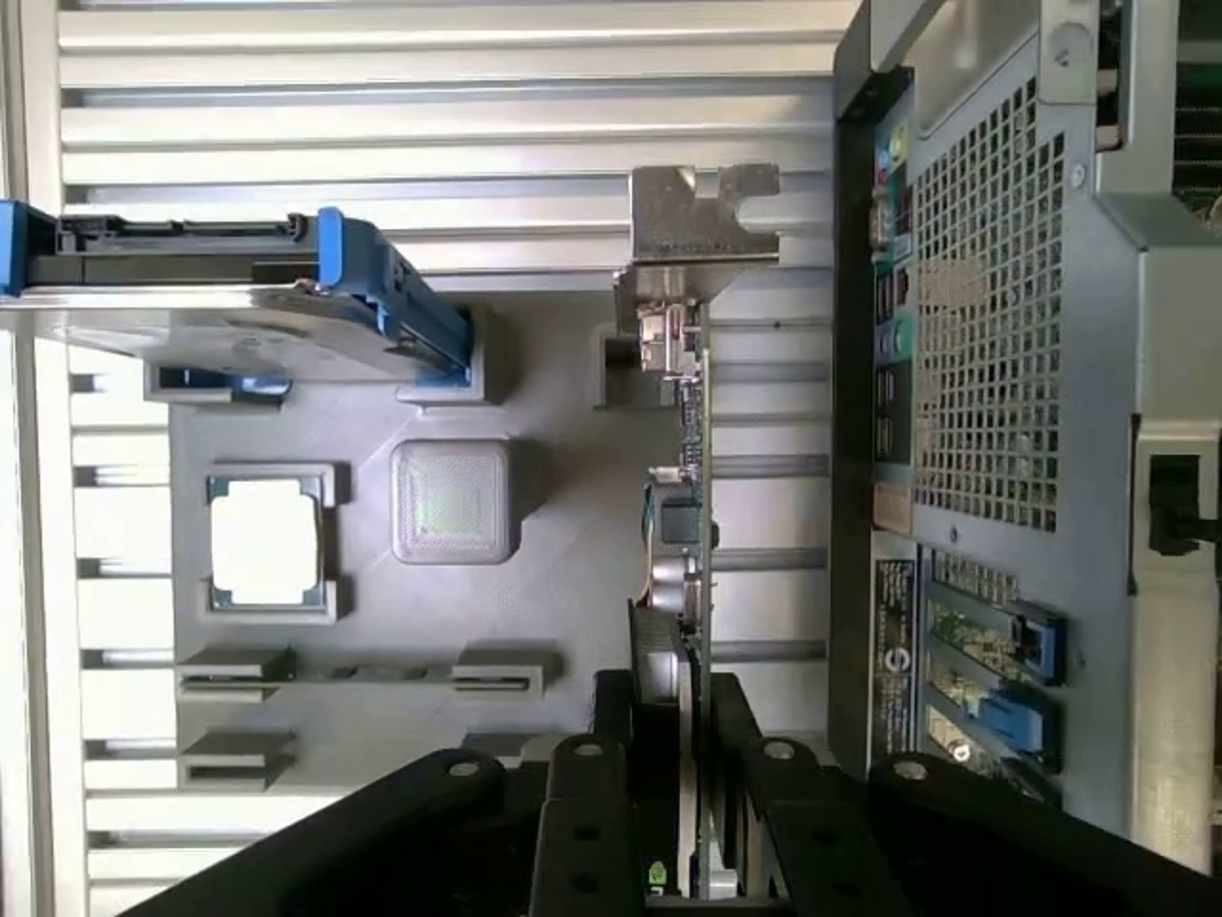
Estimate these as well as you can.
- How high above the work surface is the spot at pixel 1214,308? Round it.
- Its height is 7 inches.
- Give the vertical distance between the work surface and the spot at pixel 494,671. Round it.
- Its height is 1 inch.
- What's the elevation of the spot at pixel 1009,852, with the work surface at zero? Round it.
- It's 9 inches up.
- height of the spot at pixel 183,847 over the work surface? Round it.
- Its height is 0 inches.
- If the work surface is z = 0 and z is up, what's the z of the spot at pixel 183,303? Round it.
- It's 6 inches up.
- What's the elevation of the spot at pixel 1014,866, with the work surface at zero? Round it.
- Its height is 9 inches.
